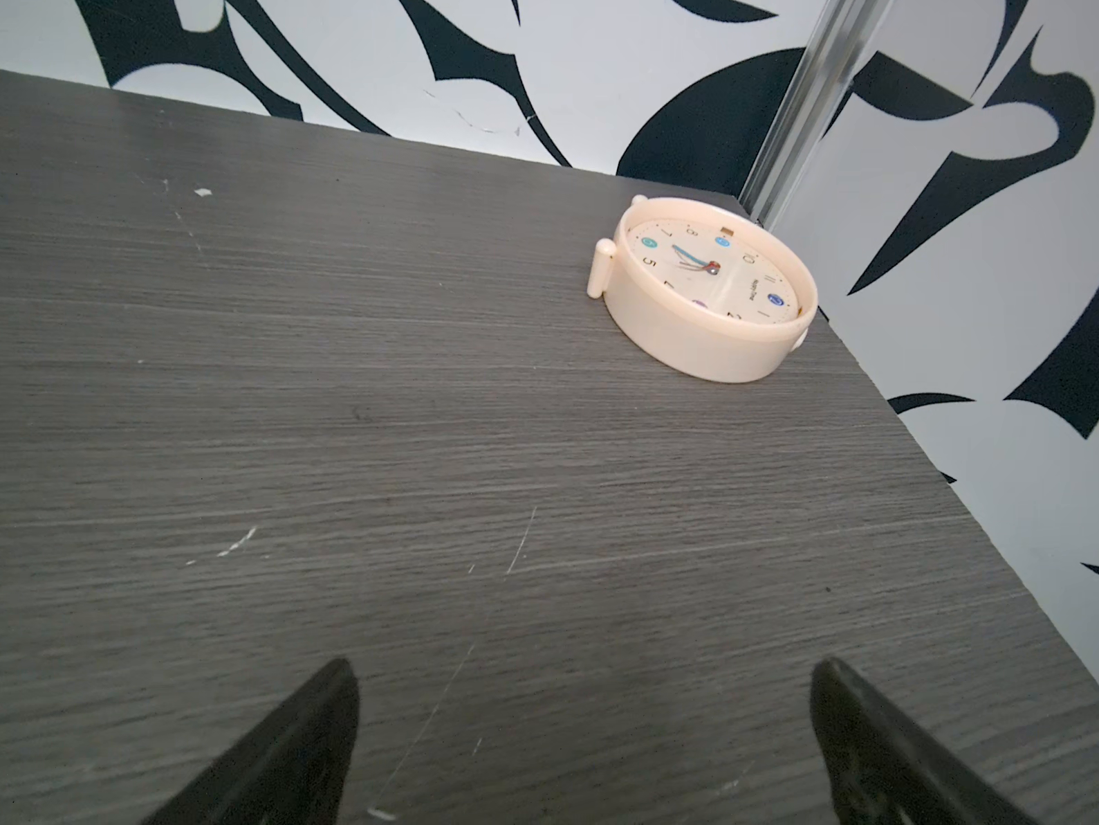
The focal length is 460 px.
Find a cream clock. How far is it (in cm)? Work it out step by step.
Location: (714, 289)
Edges: (614, 231), (793, 350)
Size in the image = √((793 - 614)² + (350 - 231)²) = 215 px
Real size ≈ 11.2 cm
Depth = focal length × real size / size in the image = 460 × 11.2 / 215 = 24.0 cm
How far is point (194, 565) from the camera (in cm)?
14.4
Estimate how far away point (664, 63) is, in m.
0.388
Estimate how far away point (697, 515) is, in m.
0.202
